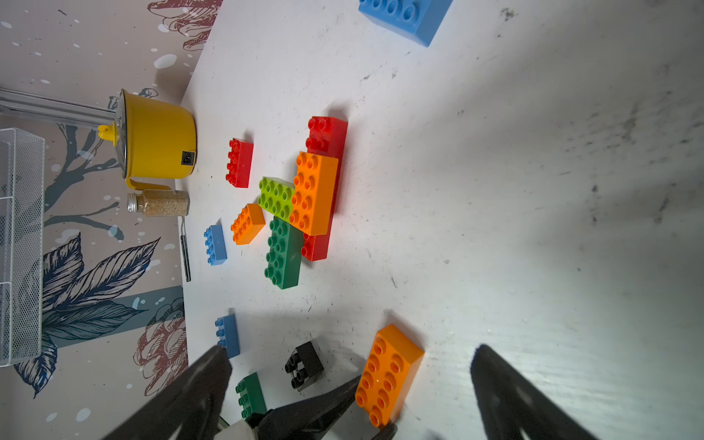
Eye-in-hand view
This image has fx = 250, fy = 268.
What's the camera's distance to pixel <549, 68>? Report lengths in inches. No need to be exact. Approximately 5 inches.
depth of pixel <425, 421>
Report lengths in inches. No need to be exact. Close to 7 inches.
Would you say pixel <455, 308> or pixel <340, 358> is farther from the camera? Pixel <340, 358>, it's more distant.
